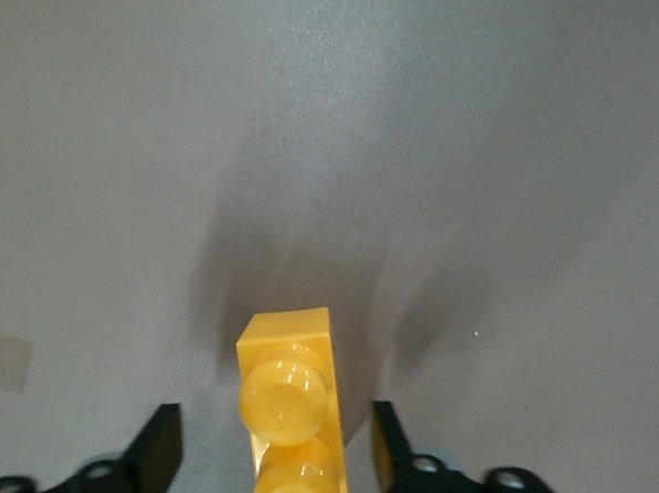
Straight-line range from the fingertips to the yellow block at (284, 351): 1.7 inches.
